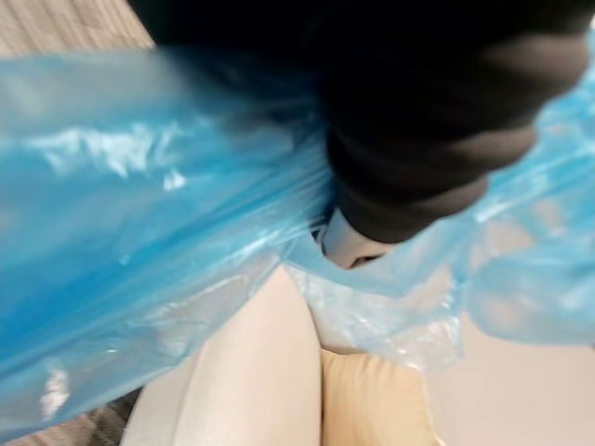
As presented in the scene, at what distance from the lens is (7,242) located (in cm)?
6.3

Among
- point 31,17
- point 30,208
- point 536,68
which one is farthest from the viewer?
point 31,17

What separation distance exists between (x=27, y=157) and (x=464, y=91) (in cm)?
8.7

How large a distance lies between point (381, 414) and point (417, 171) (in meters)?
0.910

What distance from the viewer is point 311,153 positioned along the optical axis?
7.9 cm

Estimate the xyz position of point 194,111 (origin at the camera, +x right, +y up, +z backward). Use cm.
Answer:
(-2.7, 2.9, -6.8)

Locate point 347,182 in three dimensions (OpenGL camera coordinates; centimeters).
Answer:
(1.0, 1.1, -6.6)

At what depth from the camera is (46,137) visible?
64 mm

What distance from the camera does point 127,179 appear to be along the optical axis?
0.071 metres

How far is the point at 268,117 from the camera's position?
73 millimetres

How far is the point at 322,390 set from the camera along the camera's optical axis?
83.6 cm

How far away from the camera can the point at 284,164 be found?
0.080 m

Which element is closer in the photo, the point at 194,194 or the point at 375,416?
the point at 194,194

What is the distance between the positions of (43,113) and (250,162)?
1.84 inches

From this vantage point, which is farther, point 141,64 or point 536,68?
point 141,64

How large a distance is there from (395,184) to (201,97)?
4.9 centimetres

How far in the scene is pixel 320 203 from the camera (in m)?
0.089

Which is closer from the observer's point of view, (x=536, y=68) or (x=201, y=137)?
(x=536, y=68)

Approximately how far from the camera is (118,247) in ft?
0.243

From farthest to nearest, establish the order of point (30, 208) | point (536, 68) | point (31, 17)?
1. point (31, 17)
2. point (30, 208)
3. point (536, 68)

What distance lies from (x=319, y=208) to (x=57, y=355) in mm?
120

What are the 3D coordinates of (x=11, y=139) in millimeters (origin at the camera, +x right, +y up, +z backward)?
(-64, 20, -60)

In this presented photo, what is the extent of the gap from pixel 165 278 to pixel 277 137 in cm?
5.2
